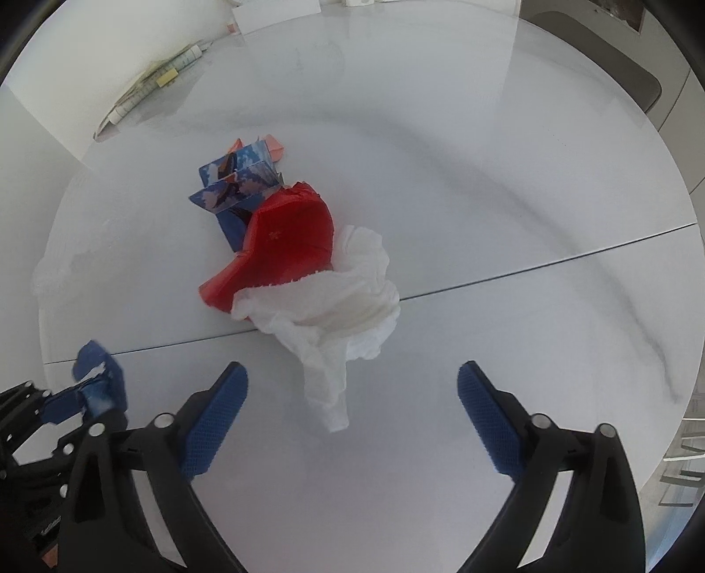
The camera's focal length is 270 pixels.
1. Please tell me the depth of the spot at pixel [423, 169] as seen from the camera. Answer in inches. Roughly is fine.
7 inches.
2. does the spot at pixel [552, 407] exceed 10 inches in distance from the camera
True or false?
False.
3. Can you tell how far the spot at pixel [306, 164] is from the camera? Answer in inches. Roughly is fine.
7 inches.
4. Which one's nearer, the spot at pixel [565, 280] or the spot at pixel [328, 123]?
The spot at pixel [565, 280].
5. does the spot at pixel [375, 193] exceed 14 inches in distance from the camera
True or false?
False.
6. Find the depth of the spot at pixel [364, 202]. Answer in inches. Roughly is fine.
7 inches.
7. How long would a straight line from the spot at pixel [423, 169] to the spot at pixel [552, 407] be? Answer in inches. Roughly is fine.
7 inches.
